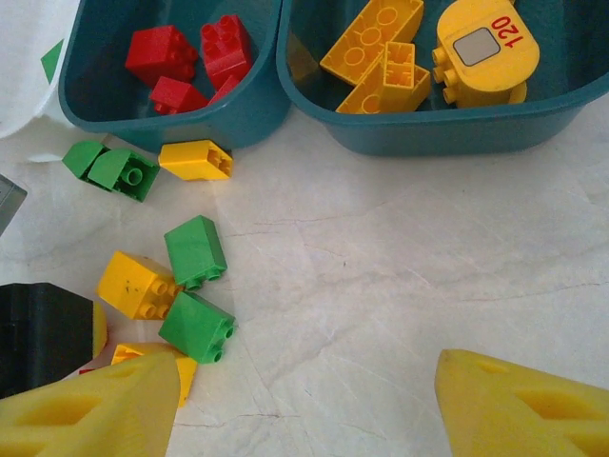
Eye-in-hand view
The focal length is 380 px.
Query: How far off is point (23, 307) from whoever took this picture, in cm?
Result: Around 19.9cm.
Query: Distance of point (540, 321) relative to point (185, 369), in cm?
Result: Around 19.7cm.
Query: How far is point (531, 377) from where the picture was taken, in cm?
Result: Around 7.4cm.
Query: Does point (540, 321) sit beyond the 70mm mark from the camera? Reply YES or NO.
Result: YES.
